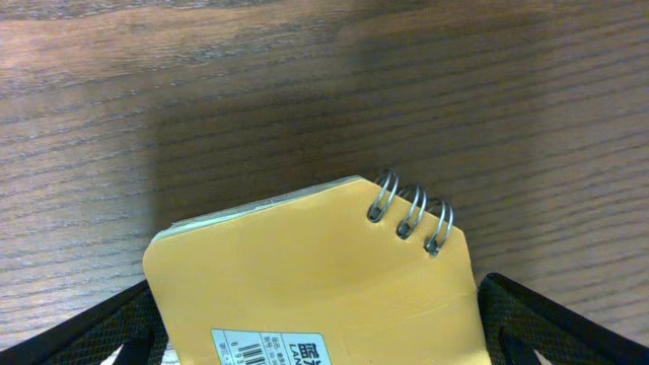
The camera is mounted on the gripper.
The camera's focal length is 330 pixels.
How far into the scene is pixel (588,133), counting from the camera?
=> The depth is 99 millimeters.
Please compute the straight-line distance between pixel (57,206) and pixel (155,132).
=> About 37 millimeters, straight-line.
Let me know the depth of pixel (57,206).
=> Depth: 95 millimeters.
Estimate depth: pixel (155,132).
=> Approximately 94 millimeters.
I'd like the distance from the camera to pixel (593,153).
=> Close to 100 millimeters.
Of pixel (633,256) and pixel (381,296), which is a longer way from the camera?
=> Pixel (633,256) is further.
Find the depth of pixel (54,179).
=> Pixel (54,179) sits about 94 millimeters away.
